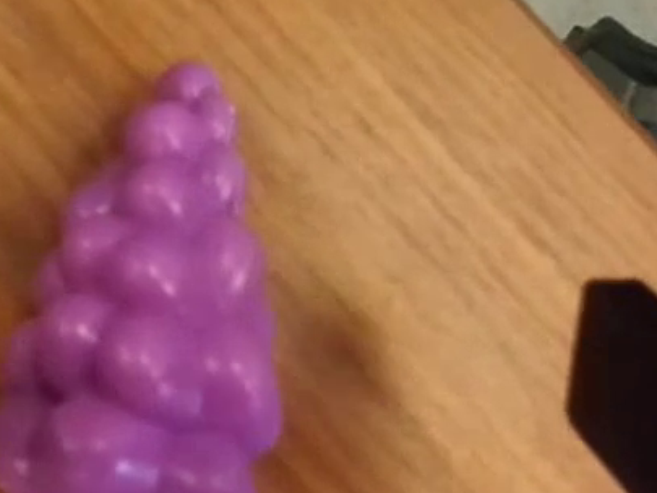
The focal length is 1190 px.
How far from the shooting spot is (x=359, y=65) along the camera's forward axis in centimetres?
21.0

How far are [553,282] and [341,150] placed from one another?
0.142 feet

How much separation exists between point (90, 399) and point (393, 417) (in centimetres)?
6.1

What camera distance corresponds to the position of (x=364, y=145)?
0.210 m

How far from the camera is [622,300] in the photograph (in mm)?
164

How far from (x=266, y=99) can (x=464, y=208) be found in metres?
0.039

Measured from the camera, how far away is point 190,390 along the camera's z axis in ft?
0.545

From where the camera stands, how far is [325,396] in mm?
204

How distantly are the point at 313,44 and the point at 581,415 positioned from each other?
7.6cm

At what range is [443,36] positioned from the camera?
216 mm

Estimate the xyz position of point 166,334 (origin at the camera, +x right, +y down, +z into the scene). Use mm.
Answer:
(-23, 12, 166)

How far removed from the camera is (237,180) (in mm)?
185

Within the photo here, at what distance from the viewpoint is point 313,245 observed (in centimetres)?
20.5

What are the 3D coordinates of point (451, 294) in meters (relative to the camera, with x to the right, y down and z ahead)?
(0.020, 0.008, 0.212)

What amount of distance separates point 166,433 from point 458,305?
0.214 ft

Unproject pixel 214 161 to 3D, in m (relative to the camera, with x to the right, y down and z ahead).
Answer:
(-0.017, -0.013, 0.183)

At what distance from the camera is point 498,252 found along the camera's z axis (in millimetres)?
216
